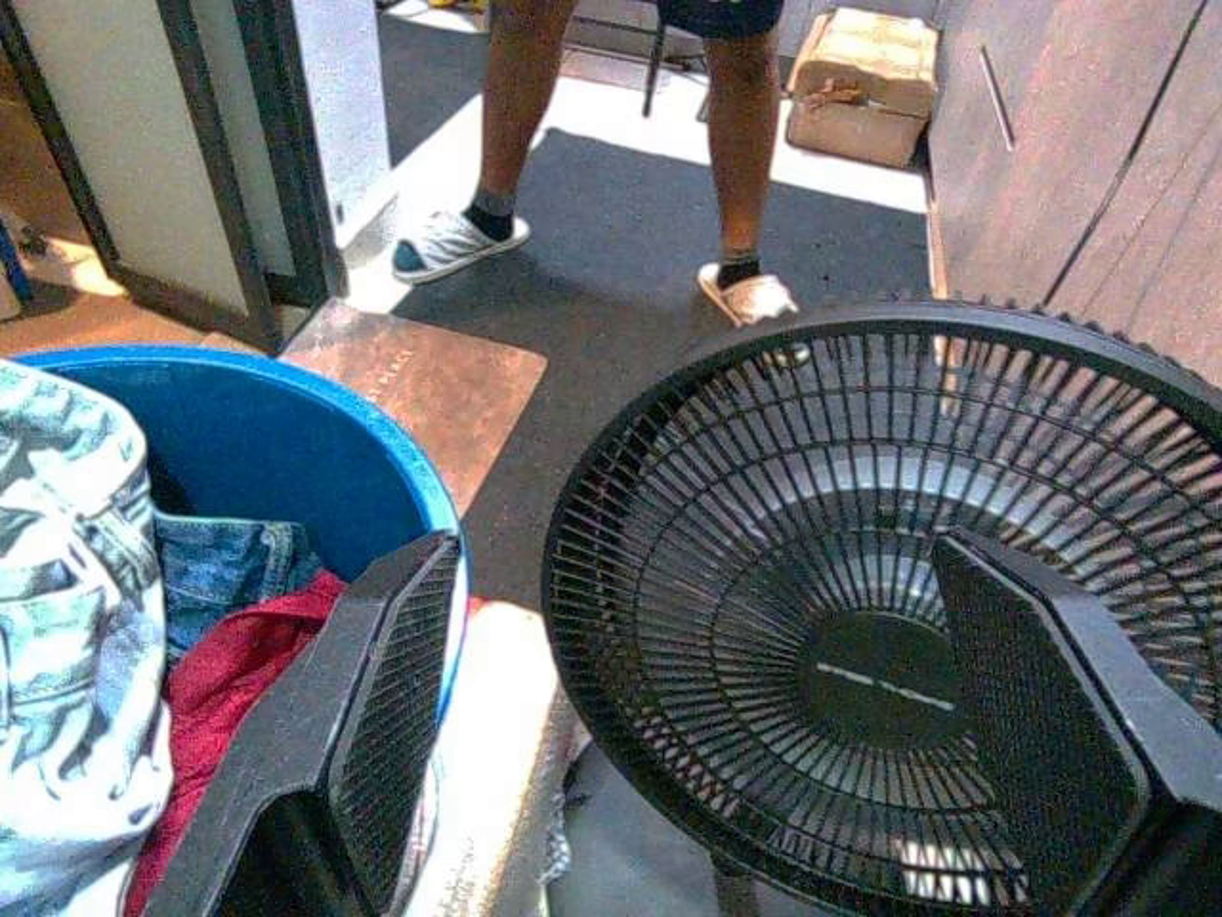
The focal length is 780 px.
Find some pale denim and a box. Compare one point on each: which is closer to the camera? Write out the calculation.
Pale denim: pixel (86, 778), depth: about 32.7 cm
Box: pixel (863, 86), depth: about 169.5 cm
Comparison: 32.7 < 169.5
Closer: pale denim
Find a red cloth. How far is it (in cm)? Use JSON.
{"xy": [243, 654], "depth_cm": 39.6}
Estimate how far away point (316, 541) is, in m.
0.420
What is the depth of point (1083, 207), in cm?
89.1
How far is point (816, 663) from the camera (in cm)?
35.7
